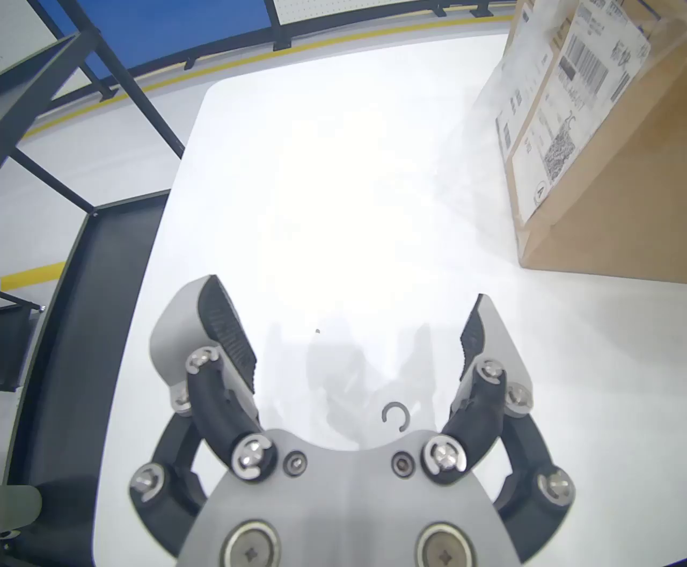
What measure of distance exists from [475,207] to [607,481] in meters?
0.218

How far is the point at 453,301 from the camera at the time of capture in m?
0.199

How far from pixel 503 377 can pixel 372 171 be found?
23.8cm

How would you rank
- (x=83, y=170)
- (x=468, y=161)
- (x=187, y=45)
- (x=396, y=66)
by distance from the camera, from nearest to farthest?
(x=468, y=161)
(x=396, y=66)
(x=83, y=170)
(x=187, y=45)

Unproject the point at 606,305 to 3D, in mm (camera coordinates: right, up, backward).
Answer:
(191, -17, -181)

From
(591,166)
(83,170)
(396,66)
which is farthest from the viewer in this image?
(83,170)

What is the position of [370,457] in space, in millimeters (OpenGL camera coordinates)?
(4, -40, -57)

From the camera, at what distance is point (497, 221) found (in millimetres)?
224

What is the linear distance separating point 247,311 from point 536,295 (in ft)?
0.758

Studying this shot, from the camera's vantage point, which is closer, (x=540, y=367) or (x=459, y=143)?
(x=540, y=367)

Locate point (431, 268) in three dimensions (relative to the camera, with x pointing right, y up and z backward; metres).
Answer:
(0.067, 0.012, -0.213)

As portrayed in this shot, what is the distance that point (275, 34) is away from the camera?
1.748 m

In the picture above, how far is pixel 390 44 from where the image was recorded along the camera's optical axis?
1.618 meters

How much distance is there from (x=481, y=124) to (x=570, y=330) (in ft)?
0.767

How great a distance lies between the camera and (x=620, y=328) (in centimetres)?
17.3

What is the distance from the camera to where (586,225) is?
0.149 meters

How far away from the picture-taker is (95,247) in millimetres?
620

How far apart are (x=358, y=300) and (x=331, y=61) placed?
38.8cm

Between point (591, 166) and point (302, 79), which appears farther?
point (302, 79)

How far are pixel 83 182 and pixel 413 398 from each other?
6.618ft

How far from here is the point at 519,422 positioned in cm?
7.9

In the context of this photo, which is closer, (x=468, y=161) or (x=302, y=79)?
(x=468, y=161)

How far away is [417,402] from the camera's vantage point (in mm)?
172
